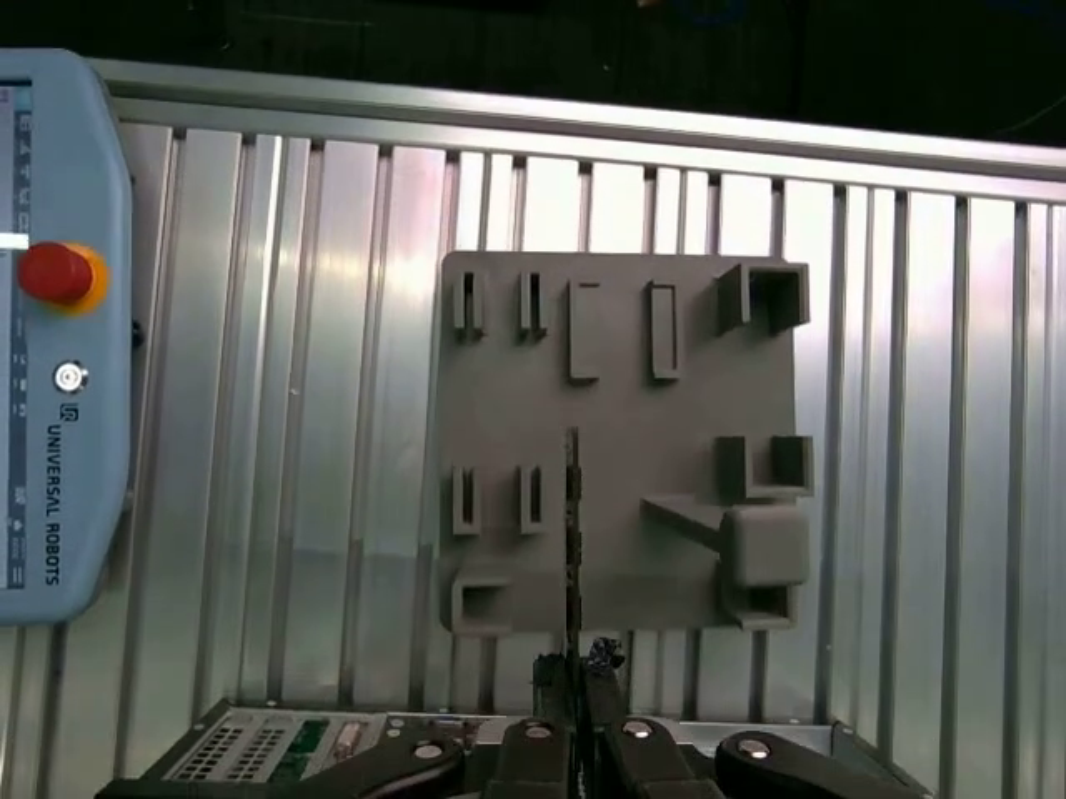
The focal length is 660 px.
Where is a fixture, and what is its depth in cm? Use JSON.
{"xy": [617, 333], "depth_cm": 38.3}
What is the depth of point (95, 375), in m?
0.328
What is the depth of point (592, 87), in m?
1.203
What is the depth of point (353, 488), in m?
0.375
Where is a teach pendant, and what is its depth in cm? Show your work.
Pixel: (50, 333)
Opposite edges: (65, 50), (65, 620)
Size in the image = 620 - 50 = 570 px
Actual size ≈ 29.0 cm
Distance from the camera = focal length * actual size / size in the image = 660 * 29.0 / 570 = 33.6 cm
